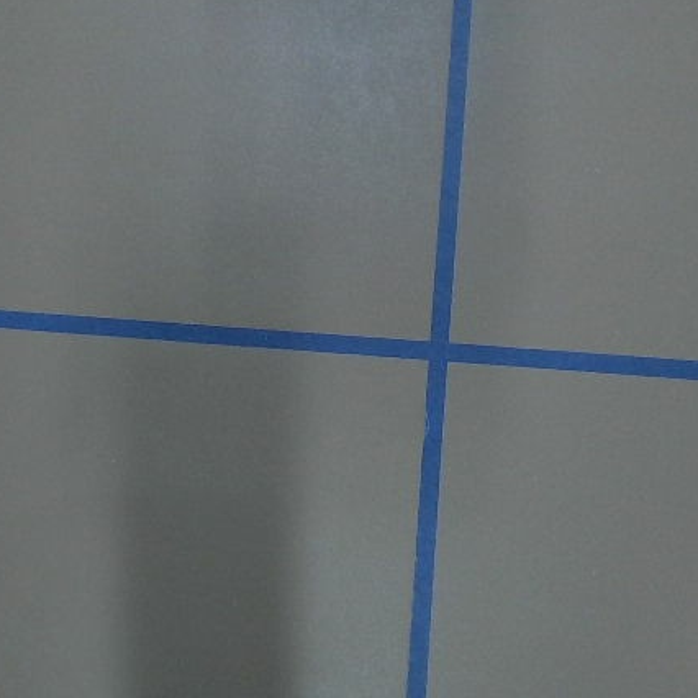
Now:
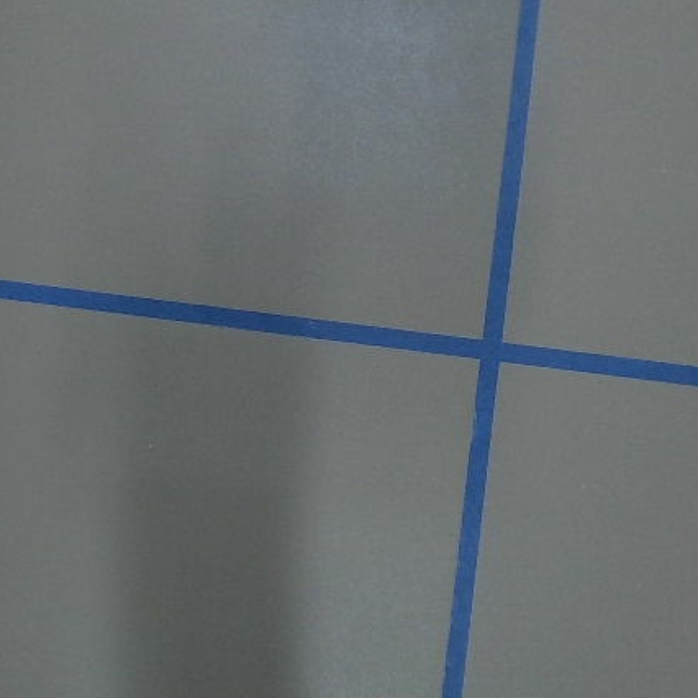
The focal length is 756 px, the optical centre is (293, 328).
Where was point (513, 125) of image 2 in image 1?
[450, 133]
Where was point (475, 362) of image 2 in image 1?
[425, 364]
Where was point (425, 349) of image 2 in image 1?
[375, 353]
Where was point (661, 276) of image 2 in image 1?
[599, 271]
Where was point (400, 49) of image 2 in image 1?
[339, 67]
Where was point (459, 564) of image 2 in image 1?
[418, 560]
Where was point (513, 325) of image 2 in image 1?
[459, 326]
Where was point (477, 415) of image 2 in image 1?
[429, 414]
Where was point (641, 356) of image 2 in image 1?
[584, 350]
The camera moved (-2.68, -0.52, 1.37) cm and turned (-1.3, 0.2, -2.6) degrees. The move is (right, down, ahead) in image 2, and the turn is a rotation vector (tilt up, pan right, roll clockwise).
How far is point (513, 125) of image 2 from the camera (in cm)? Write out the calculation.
In image 1: (450, 133)
Lens distortion: small
Without the rotation = (450, 133) rotated by (1.3, -0.2, 2.6) degrees = (457, 122)
Parallax in x = 457 − 513 = -56 px
Pixels from centre = 457 − 293 = 164 px
Depth = (focal length × move right − pixels from centre × move ahead) ÷ parallax = (756 × (-2.68) − 164 × 1.37) ÷ (-56) = (-2026.08 − 224.68) ÷ (-56) = -2250.76 ÷ (-56) = 40.2 cm
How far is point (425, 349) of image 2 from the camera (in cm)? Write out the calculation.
In image 1: (375, 353)
Lens distortion: small
Without the rotation = (375, 353) rotated by (1.3, -0.2, 2.6) degrees = (371, 339)
Parallax in x = 371 − 425 = -54 px
Pixels from centre = 371 − 293 = 78 px
Depth = (focal length × move right − pixels from centre × move ahead) ÷ parallax = (756 × (-2.68) − 78 × 1.37) ÷ (-54) = (-2026.08 − 106.86) ÷ (-54) = -2132.94 ÷ (-54) = 39.5 cm
